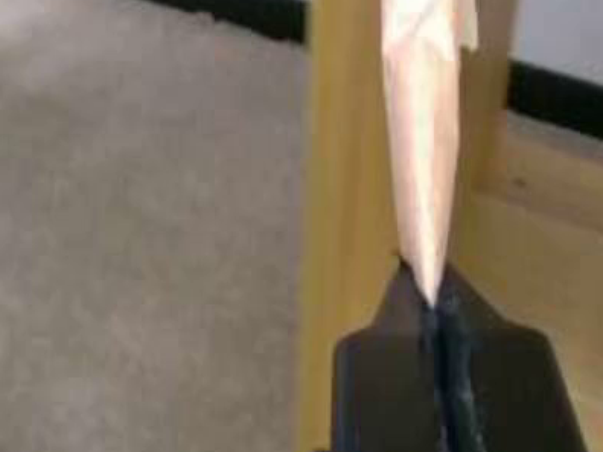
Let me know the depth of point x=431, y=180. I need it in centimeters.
13.0 centimeters
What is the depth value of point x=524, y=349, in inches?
4.6 inches
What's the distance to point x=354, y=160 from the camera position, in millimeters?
367 millimeters
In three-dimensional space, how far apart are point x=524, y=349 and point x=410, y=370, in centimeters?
1.9 centimeters
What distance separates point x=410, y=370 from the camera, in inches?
4.5 inches
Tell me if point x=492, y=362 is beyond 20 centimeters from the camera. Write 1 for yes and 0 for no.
0
